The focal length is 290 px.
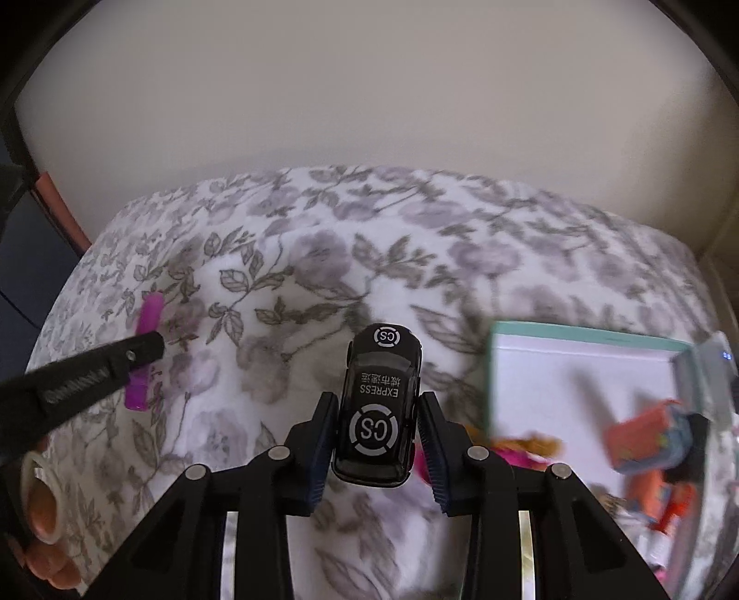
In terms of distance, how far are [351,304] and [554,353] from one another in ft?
0.548

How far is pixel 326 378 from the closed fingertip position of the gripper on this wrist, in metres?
0.080

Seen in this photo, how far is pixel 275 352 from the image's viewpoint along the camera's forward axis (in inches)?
8.50

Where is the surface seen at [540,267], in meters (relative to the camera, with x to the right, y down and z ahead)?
(0.156, -0.054, 0.231)

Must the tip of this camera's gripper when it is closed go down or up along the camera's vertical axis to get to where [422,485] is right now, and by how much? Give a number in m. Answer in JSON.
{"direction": "down", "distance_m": 0.064}

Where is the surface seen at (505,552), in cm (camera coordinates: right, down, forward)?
(2.7, 4.7, 4.0)

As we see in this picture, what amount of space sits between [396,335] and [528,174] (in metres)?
0.338

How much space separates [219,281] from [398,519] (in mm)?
273

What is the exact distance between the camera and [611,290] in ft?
0.688

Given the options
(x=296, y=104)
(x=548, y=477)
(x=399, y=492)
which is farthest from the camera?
(x=296, y=104)

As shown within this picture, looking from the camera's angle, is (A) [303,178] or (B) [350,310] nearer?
(B) [350,310]

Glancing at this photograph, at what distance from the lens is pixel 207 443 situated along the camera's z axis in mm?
180

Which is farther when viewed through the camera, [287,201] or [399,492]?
[287,201]

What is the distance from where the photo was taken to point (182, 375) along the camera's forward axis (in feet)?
0.697

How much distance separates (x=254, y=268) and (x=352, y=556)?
266mm

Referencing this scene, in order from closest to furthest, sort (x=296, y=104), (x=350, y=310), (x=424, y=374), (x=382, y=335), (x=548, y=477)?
1. (x=548, y=477)
2. (x=382, y=335)
3. (x=424, y=374)
4. (x=350, y=310)
5. (x=296, y=104)

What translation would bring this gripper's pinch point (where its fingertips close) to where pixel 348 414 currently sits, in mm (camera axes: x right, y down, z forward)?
(-10, -4, -30)

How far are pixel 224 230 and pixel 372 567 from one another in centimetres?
38.2

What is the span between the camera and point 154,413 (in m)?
0.195

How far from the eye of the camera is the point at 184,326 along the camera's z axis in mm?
242

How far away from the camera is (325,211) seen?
11.88 inches

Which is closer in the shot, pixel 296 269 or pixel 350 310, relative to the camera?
pixel 350 310

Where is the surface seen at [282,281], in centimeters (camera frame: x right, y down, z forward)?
(-8.5, -4.1, 25.3)

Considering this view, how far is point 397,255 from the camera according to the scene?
0.251 meters

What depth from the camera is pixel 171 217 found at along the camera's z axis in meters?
0.371

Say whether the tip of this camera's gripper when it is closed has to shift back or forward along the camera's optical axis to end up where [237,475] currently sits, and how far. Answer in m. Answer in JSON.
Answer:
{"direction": "back", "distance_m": 0.060}

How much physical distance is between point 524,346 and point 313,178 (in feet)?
1.082
